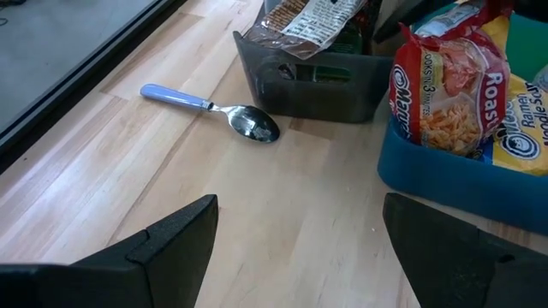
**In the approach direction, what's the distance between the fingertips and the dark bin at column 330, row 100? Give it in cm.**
Along the gripper's pointing direction, the dark bin at column 330, row 100 lies ahead of the fingertips by 14.9 centimetres.

